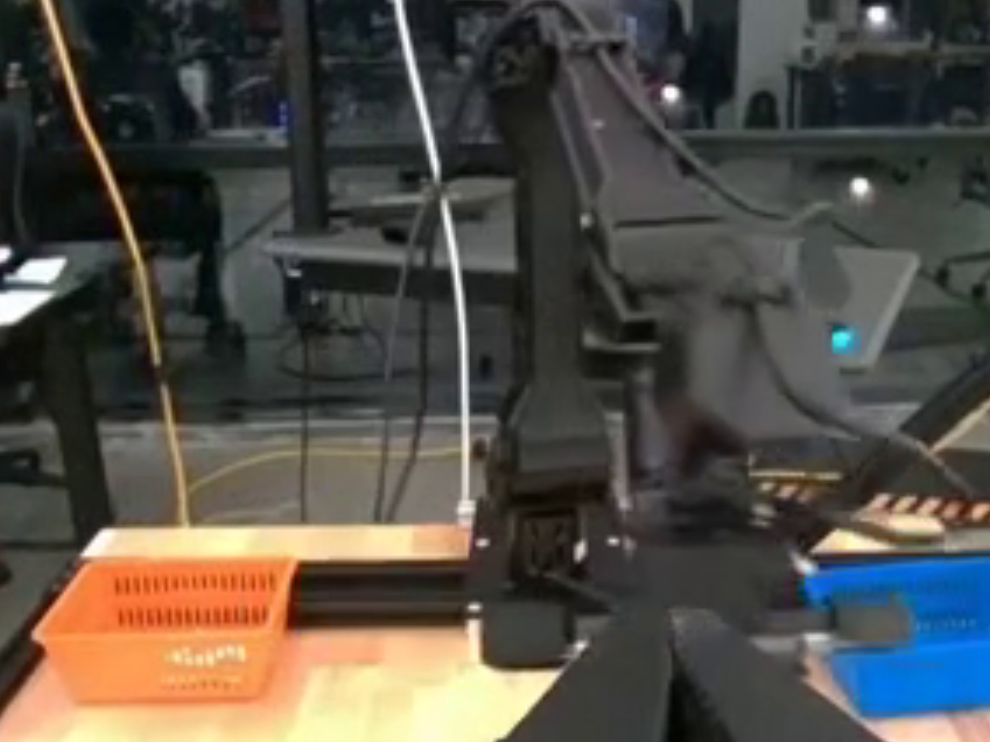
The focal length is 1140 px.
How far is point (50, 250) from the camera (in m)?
2.33
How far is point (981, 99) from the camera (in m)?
3.39
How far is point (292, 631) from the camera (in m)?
0.82
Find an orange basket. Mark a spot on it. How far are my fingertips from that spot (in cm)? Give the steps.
Where the fingertips would meet: pixel (667, 661), depth: about 11.0 cm
Orange basket: pixel (120, 645), depth: about 73.0 cm
Ahead = object depth - fingertip depth = 73.0 - 11.0 = 62.0 cm
Right of the fingertips: about -29.5 cm
Down from the fingertips: about 9.9 cm
Straight-line distance = sqrt(ahead^2 + right^2 + down^2) = sqrt(62.0^2 + (-29.5)^2 + 9.9^2) = 69.4 cm
